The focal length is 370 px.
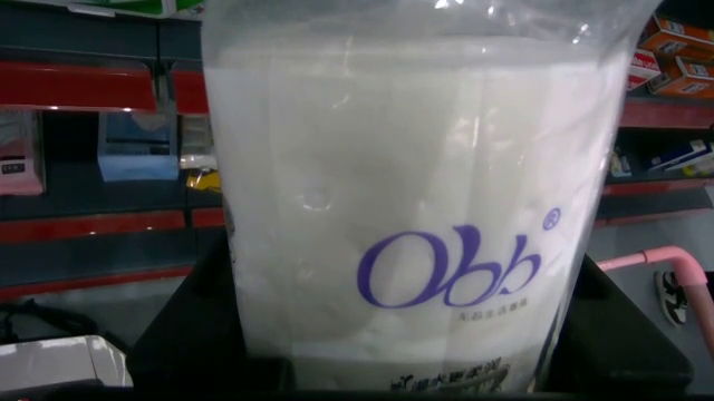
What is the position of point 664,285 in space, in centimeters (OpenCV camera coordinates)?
(138.8, 37.4, 161.5)

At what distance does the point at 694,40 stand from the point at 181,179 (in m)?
0.884

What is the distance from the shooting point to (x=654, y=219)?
1733 mm

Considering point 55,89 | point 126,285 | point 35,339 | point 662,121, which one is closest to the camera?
point 55,89

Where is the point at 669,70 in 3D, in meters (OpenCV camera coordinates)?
(0.458, -0.189, 0.522)

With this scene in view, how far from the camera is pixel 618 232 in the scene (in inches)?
65.79

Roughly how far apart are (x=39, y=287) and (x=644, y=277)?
2.221m

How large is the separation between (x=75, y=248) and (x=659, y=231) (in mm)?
2343

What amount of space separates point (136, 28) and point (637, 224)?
2093 mm

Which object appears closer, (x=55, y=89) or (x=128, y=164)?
(x=55, y=89)

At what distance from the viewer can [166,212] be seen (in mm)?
661

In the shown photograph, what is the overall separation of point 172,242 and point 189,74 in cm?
80.7

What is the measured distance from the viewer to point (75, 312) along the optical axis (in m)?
0.954

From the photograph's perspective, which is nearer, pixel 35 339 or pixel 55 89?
pixel 55 89

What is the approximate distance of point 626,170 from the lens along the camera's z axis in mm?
1095

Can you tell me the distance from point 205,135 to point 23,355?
61.4cm

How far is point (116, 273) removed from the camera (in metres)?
0.944

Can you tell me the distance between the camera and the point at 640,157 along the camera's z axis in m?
1.124

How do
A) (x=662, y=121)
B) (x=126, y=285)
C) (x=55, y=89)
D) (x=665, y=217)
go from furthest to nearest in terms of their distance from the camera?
(x=665, y=217) > (x=126, y=285) > (x=662, y=121) > (x=55, y=89)

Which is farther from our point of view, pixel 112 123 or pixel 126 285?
pixel 126 285

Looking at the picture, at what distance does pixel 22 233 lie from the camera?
1.946 ft

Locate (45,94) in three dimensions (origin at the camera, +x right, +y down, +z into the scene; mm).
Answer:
(-236, -83, 282)

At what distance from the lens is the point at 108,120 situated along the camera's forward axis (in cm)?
61.7
